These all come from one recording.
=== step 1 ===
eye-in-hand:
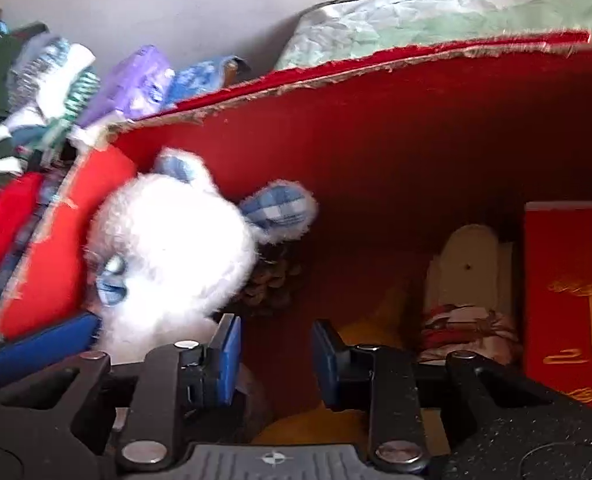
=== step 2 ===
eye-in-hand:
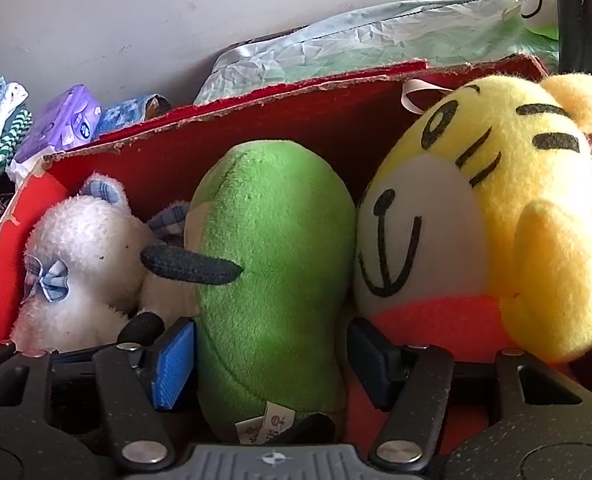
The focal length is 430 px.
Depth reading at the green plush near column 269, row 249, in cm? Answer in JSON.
{"answer_cm": 14.4}
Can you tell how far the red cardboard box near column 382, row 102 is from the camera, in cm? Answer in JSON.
{"answer_cm": 18.9}
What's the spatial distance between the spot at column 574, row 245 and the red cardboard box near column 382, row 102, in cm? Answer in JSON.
{"answer_cm": 12.2}
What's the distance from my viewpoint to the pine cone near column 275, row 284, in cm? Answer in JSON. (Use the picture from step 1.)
{"answer_cm": 23.6}
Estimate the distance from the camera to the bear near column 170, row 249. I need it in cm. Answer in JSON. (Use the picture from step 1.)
{"answer_cm": 17.0}
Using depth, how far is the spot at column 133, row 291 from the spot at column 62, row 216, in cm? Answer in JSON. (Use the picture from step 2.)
{"answer_cm": 5.5}
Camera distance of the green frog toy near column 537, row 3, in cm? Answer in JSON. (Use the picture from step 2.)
{"answer_cm": 32.3}
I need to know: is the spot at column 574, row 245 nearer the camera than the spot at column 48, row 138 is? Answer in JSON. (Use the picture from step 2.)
{"answer": true}
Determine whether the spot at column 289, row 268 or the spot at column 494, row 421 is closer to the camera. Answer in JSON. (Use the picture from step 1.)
{"answer": "spot at column 494, row 421"}
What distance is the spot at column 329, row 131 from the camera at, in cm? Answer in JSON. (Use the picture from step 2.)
{"answer_cm": 20.6}
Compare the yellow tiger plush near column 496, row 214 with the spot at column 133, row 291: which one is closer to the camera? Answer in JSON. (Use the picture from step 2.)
{"answer": "yellow tiger plush near column 496, row 214"}
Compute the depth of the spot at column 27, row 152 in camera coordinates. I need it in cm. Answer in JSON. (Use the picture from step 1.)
{"answer_cm": 52.5}
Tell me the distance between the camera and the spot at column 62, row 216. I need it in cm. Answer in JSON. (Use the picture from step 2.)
{"answer_cm": 20.4}
